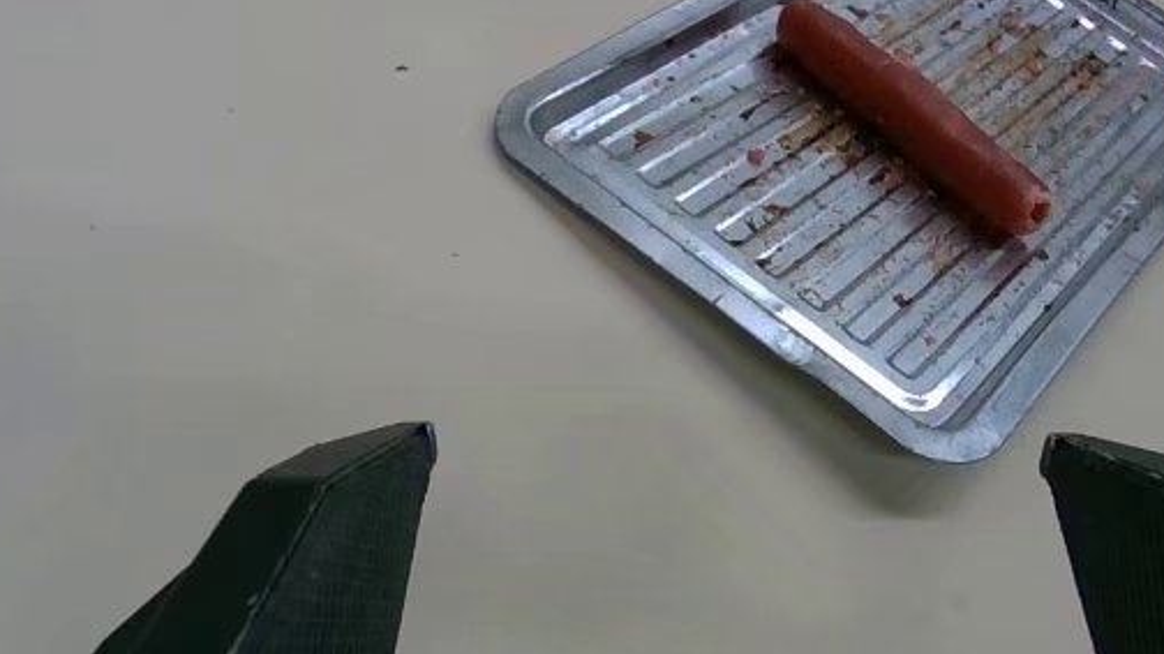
- For the sausage at (915,114), the stationary target, which direction must the tray at (703,132) be moved horizontally in the image?
= right
- Is the sausage at (915,114) less than 0.04 m wide? Return a boolean.
= True
